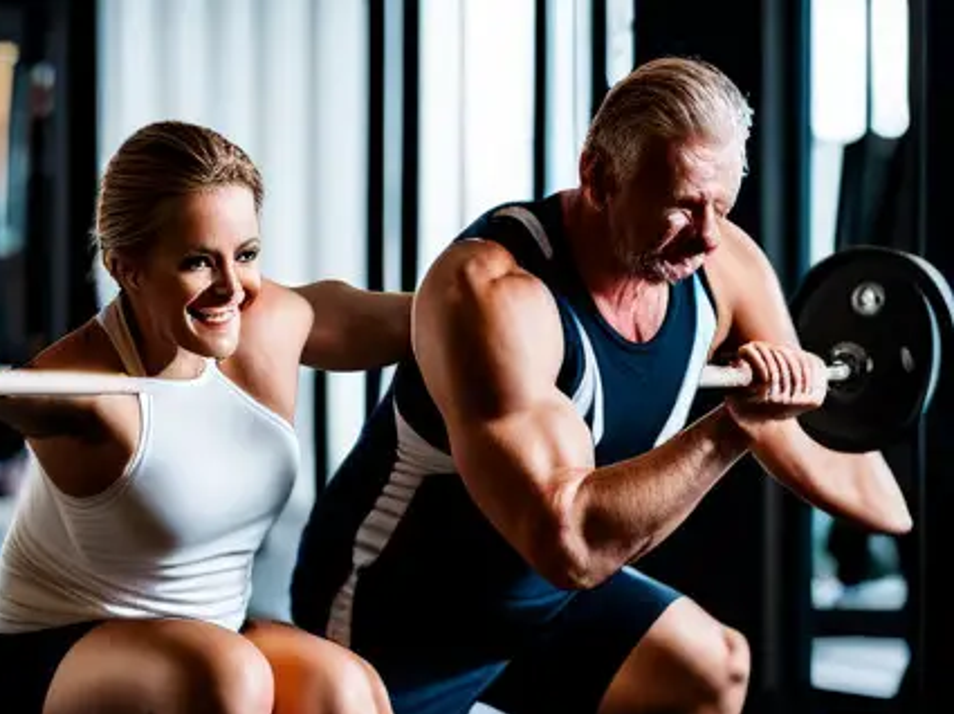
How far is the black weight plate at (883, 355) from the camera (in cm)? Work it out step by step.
Edges: (871, 246), (871, 451)
True span ≈ 25.1 cm
Span in pixels = 451 - 246 = 205 px
Focal length ≈ 3440 px
Distance from the camera = focal length × true span / span in pixels = 3440 × 25.1 / 205 = 421.2 cm
